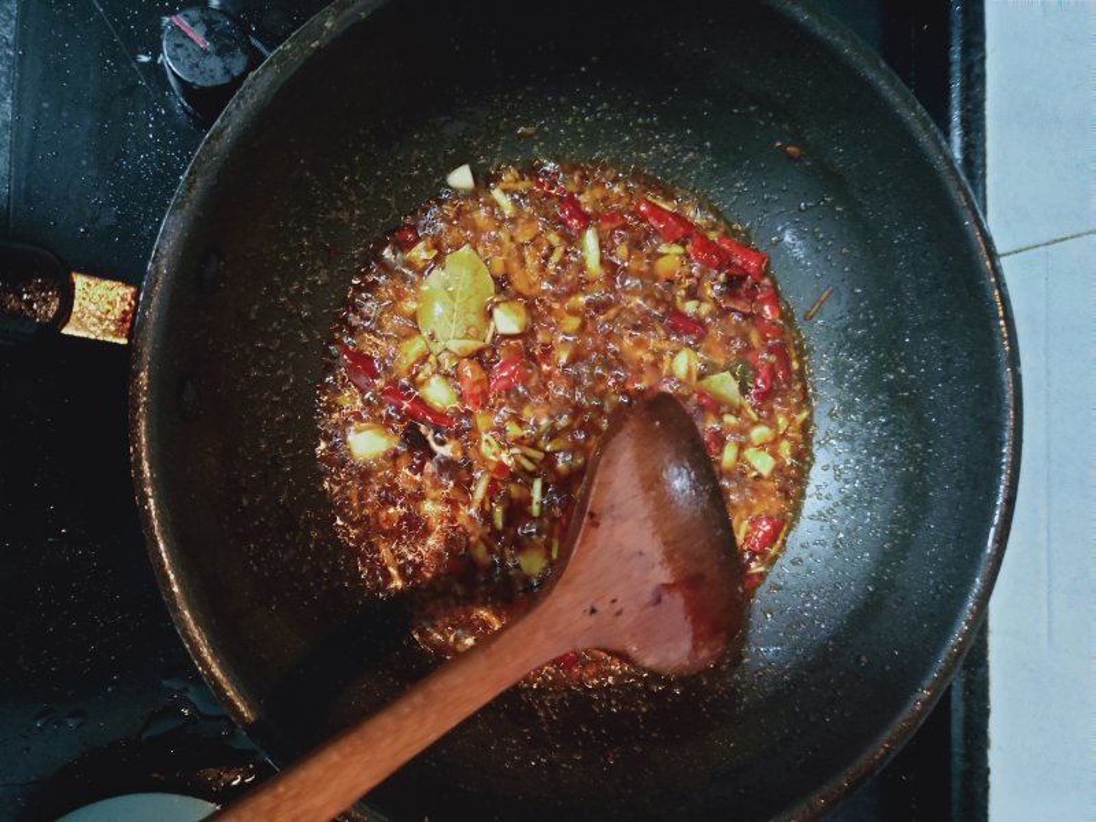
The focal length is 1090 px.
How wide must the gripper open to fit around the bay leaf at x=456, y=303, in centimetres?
Maybe 2.6 centimetres.

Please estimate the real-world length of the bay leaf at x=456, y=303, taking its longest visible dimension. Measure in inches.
It's 1.6 inches long.

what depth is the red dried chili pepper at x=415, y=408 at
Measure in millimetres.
Around 424 millimetres.

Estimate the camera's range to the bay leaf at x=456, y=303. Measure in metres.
Close to 0.423 metres.

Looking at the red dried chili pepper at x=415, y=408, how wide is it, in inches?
It's about 0.4 inches across.

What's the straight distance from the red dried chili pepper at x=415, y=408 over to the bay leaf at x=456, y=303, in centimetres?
Approximately 4.4 centimetres.

